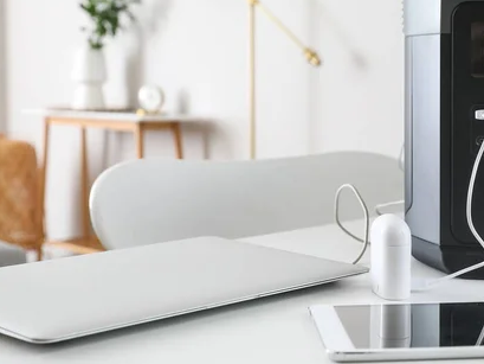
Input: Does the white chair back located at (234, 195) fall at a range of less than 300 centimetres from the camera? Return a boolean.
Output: true
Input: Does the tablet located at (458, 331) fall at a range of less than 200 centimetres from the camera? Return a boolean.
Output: true
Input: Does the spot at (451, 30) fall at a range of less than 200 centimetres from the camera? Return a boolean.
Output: true
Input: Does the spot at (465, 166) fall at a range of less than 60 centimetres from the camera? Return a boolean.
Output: false
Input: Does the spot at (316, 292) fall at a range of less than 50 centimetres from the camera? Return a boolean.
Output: false
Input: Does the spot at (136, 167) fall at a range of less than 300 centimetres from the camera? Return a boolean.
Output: true
